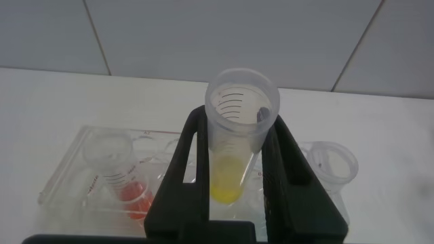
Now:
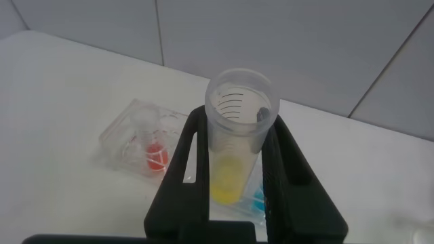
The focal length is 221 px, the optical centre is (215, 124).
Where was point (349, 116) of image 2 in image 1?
[332, 89]
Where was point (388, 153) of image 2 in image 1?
[383, 119]
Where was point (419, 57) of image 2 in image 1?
[397, 12]
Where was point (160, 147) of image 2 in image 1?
[141, 189]
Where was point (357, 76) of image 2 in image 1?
[336, 45]
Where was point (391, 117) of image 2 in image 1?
[373, 82]
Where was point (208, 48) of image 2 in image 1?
[163, 44]
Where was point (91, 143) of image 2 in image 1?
[31, 203]
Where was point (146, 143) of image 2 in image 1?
[118, 189]
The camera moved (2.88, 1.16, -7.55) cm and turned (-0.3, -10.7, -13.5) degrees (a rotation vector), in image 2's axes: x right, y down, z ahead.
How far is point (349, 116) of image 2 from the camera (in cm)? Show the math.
Same point in image 1: (332, 89)
Lens distortion: small
Corrected for the turn = (332, 89) rotated by (0.3, 10.7, 13.5) degrees = (397, 120)
Parallax in x = 397 - 349 = 48 px
Pixels from centre = 397 - 215 = 182 px
Depth = (focal length * move right - pixels from centre * move ahead) / parallax = (221 * 2.88 - 182 * (-7.55)) / 48 = (636.48 - (-1374.1)) / 48 = 2010.58 / 48 = 41.9 cm
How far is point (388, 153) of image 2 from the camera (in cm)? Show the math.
Same point in image 1: (383, 119)
Lens distortion: small
Corrected for the turn = (383, 119) rotated by (0.3, 10.7, 13.5) degrees = (455, 169)
Parallax in x = 455 - 388 = 67 px
Pixels from centre = 455 - 215 = 240 px
Depth = (focal length * move right - pixels from centre * move ahead) / parallax = (221 * 2.88 - 240 * (-7.55)) / 67 = (636.48 - (-1812)) / 67 = 2448.48 / 67 = 36.5 cm
